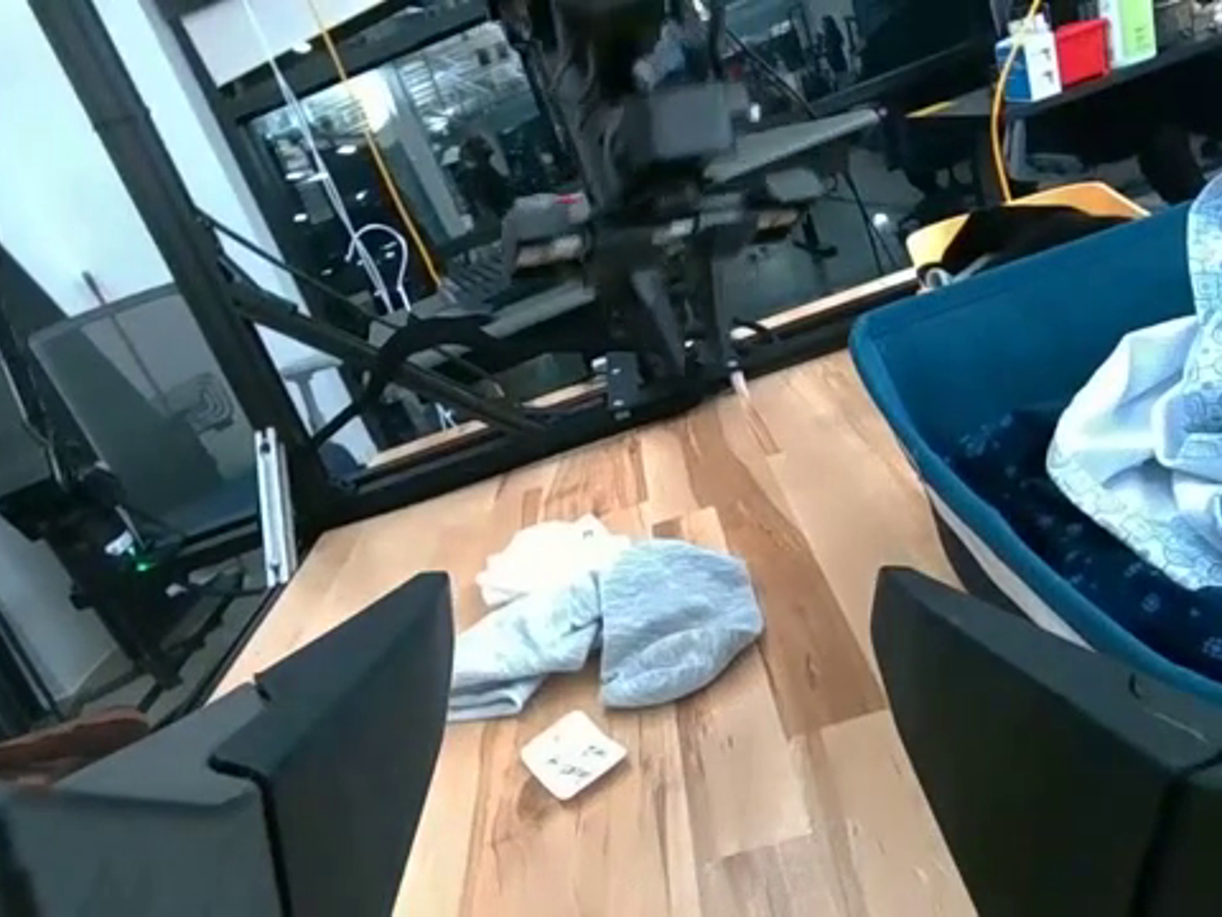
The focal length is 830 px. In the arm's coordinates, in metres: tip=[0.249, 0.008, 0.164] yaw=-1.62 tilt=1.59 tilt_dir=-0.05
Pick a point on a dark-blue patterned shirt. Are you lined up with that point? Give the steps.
Dark-blue patterned shirt: pixel (1118, 548)
Spot straight below the gripper: below the image
Error right in the image ≈ 0.107 m
Error up in the image ≈ 0.108 m
Image right, in the arm's axes = (cos(yaw), sin(yaw)) = (cos(-1.62), sin(-1.62)) = (-0.049, -0.999)
Image up, in the arm's axes = (-sin(yaw), cos(yaw)) = (0.999, -0.049)
Move = error right × image right + error up × image up = 0.107 × (-0.049, -0.999) + 0.108 × (0.999, -0.049) = (0.103, -0.112) m
Goal = tip + move = (0.249, 0.008) + (0.103, -0.112) = (0.352, -0.104) m
Distance to move = √(0.103² + (-0.112)²) = 0.152 m
Lined up (within 0.02 m)? 0.152 ≥ 0.02, so no
